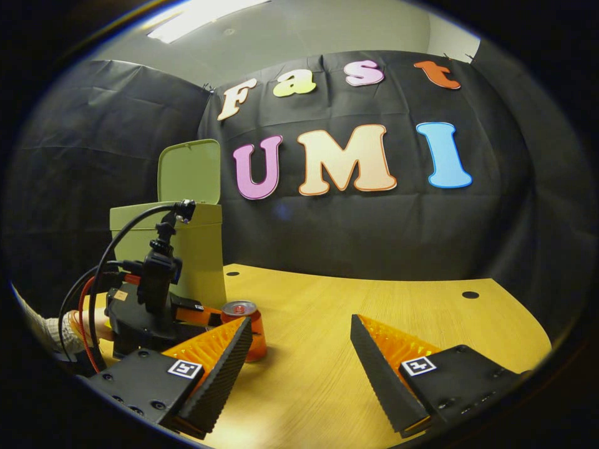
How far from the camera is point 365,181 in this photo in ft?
2.174

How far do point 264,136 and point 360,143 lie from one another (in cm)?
47.5

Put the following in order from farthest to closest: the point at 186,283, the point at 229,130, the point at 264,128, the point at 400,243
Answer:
the point at 229,130 → the point at 264,128 → the point at 400,243 → the point at 186,283

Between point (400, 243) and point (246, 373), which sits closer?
point (246, 373)

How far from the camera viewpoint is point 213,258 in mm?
383

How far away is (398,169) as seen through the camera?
60.4cm

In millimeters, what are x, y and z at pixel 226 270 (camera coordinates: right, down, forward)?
(-359, 252, 895)

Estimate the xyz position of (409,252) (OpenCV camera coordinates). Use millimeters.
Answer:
(383, 108, 610)

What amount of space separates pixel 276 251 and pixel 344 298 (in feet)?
1.411

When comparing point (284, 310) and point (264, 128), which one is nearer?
point (284, 310)

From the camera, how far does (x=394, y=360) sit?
0.230ft

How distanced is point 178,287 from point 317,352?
0.279 m

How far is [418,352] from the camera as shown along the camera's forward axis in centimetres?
7.1

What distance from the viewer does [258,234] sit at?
91.4 cm

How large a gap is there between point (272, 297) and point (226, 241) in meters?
0.577

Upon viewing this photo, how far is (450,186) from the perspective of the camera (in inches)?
20.26

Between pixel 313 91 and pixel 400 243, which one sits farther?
pixel 313 91

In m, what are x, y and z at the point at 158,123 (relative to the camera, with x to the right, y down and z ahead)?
(-0.809, -0.663, 0.759)

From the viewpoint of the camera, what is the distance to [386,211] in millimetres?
636

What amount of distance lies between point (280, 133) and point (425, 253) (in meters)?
0.835

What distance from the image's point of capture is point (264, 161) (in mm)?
871

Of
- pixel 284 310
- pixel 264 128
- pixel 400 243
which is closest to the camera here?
pixel 284 310

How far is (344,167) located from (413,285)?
544mm
